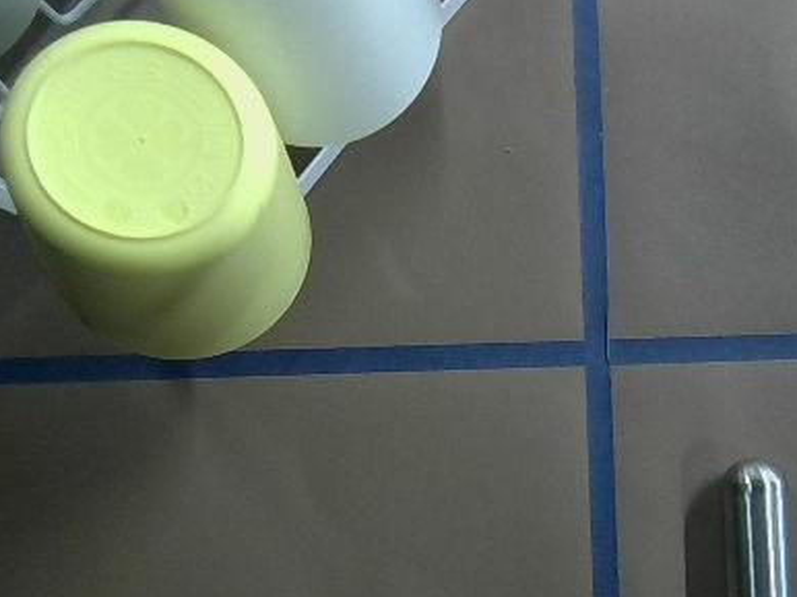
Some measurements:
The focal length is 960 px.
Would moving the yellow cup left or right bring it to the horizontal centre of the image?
right
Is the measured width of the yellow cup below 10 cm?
yes
